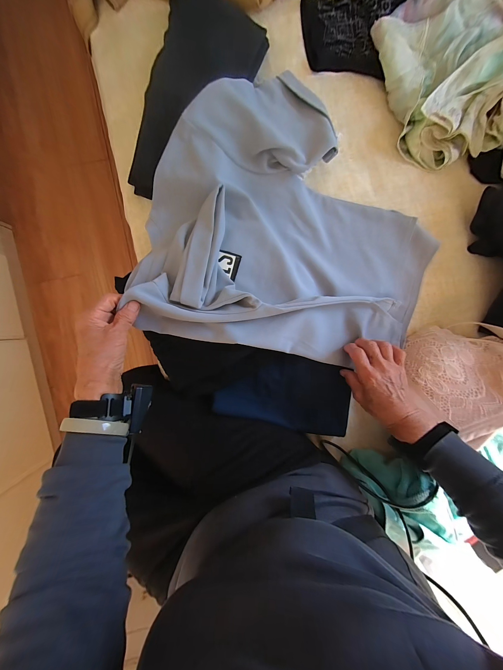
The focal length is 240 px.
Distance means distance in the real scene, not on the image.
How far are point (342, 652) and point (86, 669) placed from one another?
0.210 m

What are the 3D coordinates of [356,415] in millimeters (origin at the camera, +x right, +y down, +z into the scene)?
(214, 165, 480)

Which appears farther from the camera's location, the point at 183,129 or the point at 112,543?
the point at 183,129

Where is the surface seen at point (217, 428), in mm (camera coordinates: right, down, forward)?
(-61, 167, 418)

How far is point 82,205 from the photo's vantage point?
0.878 metres

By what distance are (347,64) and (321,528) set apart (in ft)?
2.408

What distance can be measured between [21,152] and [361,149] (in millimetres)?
1174

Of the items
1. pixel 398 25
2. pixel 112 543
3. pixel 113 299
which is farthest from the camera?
pixel 398 25

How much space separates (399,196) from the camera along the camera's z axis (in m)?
0.448

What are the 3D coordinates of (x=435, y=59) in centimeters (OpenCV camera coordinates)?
(32.4, -48.4, 41.3)

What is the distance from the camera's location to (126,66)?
0.416 m

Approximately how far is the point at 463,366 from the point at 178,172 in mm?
577

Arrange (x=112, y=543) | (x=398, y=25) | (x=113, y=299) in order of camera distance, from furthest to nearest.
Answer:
(x=398, y=25) > (x=113, y=299) > (x=112, y=543)

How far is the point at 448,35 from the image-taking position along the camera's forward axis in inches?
15.89

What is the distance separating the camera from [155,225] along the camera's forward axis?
397 millimetres

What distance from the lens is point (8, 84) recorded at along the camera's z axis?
0.808 metres

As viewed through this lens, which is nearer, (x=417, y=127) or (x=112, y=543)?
(x=112, y=543)

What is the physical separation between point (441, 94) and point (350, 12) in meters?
0.220

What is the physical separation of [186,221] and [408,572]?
54.2cm

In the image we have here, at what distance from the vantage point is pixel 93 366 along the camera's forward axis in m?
0.310

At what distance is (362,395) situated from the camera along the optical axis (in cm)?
40.1

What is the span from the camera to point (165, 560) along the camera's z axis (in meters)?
0.377
